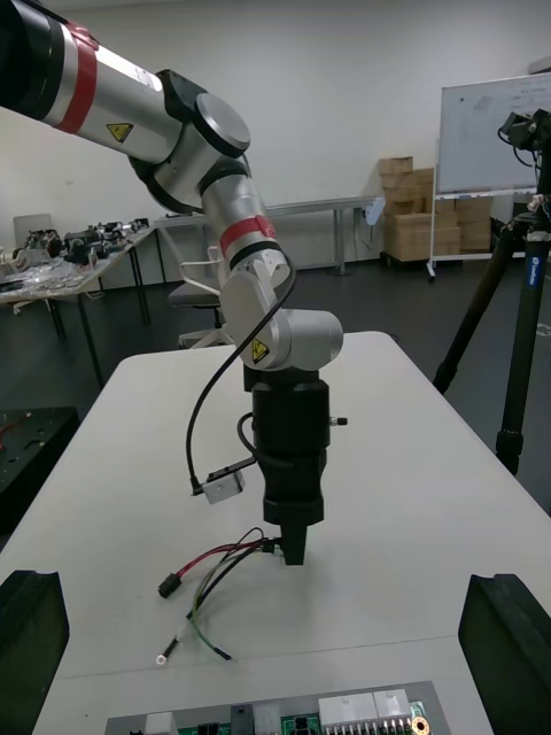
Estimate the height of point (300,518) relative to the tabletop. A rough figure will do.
Its height is 102 mm.
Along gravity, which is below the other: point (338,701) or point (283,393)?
It's point (338,701).
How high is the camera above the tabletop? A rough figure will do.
It's 436 mm up.
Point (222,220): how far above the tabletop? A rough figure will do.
It's 386 mm up.
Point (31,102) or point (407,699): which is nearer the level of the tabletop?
It's point (407,699).
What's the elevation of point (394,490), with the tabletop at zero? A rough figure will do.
It's 0 mm up.
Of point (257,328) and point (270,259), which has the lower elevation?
It's point (257,328).
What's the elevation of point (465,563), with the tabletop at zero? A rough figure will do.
It's 0 mm up.
